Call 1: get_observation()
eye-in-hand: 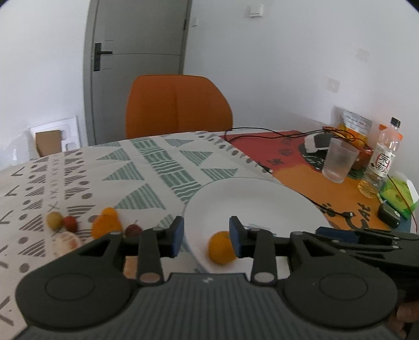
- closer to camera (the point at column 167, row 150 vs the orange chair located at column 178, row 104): the point at column 167, row 150
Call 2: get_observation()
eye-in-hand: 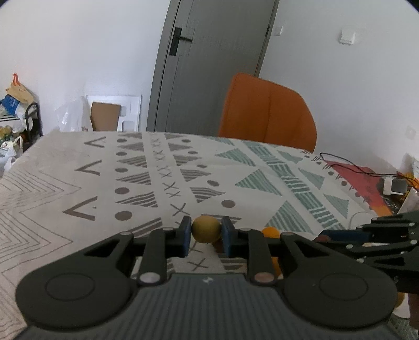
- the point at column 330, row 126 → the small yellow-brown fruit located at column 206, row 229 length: 1110 millimetres
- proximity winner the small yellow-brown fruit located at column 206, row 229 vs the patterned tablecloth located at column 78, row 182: the small yellow-brown fruit
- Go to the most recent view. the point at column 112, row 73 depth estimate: 1210 millimetres
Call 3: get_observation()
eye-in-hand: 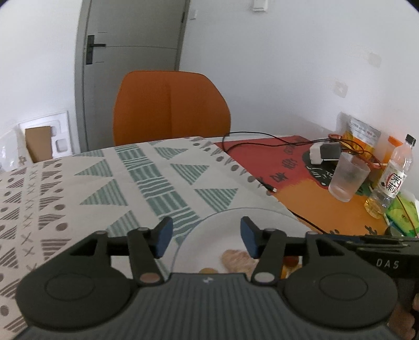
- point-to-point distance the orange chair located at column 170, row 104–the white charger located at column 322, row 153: 569 millimetres
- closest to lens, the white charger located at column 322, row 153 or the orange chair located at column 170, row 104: the white charger
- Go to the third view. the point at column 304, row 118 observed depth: 758 millimetres
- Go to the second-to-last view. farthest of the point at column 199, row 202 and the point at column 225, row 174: the point at column 225, row 174
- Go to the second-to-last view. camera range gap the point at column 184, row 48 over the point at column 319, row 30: 411 millimetres
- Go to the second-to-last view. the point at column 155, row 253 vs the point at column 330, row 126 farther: the point at column 330, row 126
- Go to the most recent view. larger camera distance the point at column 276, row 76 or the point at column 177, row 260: the point at column 276, row 76
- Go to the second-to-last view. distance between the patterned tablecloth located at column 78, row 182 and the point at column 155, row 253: 204 millimetres
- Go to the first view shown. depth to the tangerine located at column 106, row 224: 205 millimetres
